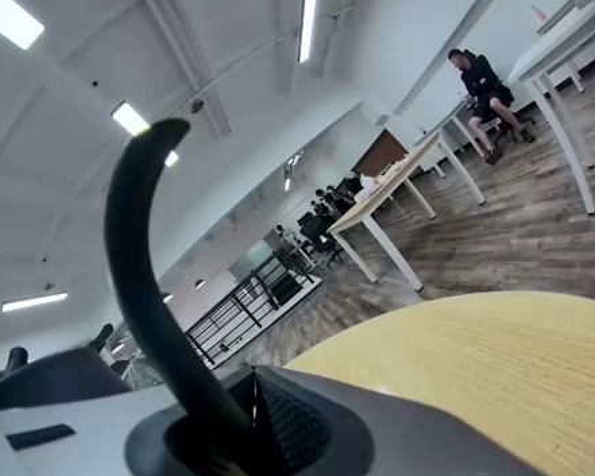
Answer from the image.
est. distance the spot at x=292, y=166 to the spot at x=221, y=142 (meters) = 1.98
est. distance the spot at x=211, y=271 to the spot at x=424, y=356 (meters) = 5.26
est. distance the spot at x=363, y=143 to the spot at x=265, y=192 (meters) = 2.86
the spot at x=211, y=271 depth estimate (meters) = 4.84
